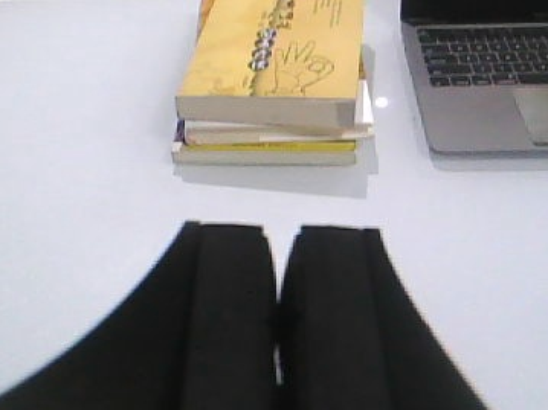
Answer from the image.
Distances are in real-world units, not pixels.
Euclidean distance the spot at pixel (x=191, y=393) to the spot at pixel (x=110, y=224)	51.4 centimetres
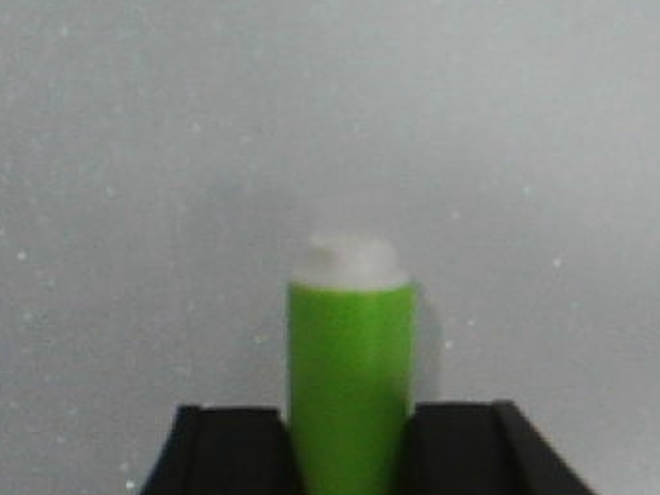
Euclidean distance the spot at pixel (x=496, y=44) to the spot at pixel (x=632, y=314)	4.1 centimetres
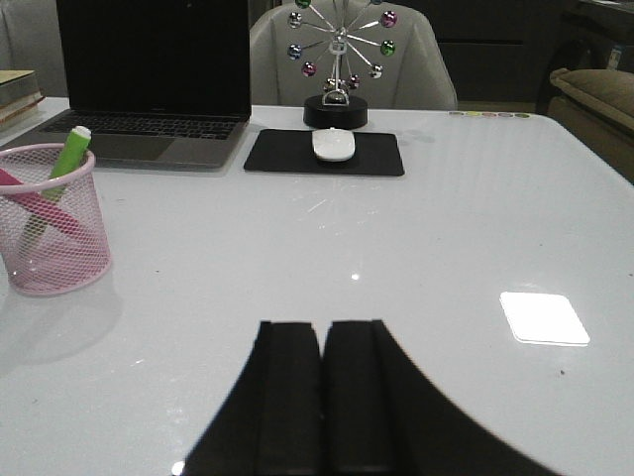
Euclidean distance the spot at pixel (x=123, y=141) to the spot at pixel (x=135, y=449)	49.5 centimetres
